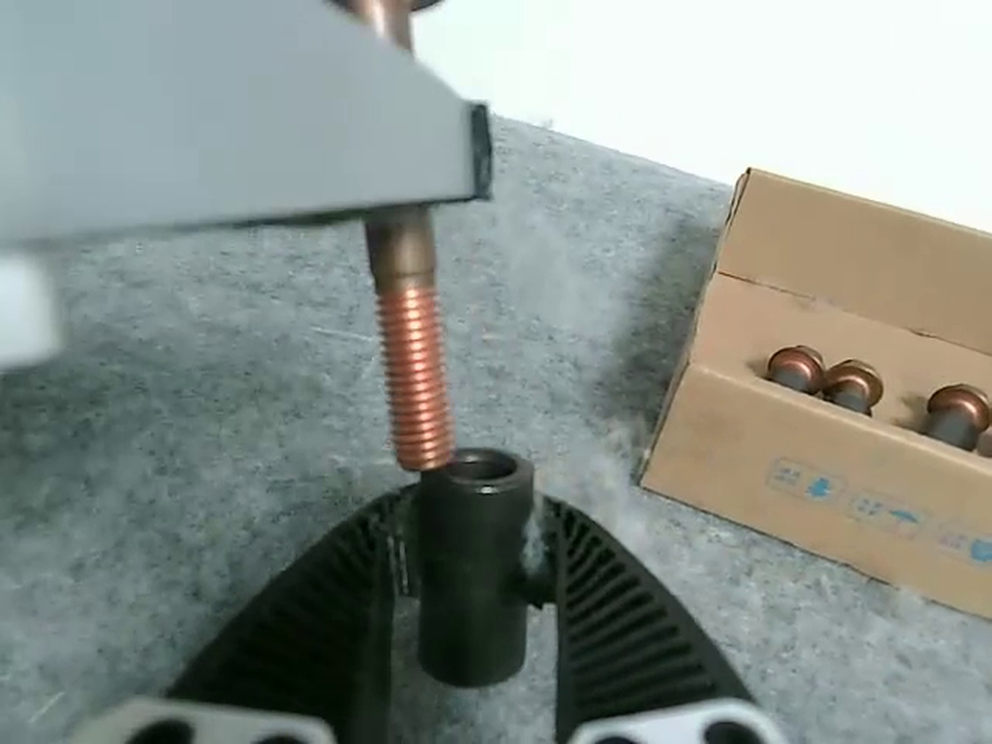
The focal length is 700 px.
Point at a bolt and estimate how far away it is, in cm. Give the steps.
Location: (794, 365)
Opposite edges: (769, 361), (823, 374)
Apparent size = sqrt((823 - 769)**2 + (374 - 361)**2) = 56 px
True size ~ 1.9 cm
Depth = focal length * true size / apparent size = 700 * 1.9 / 56 = 23.8 cm
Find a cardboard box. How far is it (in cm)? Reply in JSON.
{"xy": [842, 275], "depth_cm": 30.6}
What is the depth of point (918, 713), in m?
0.18
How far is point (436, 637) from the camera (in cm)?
10.9
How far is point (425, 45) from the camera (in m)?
0.44
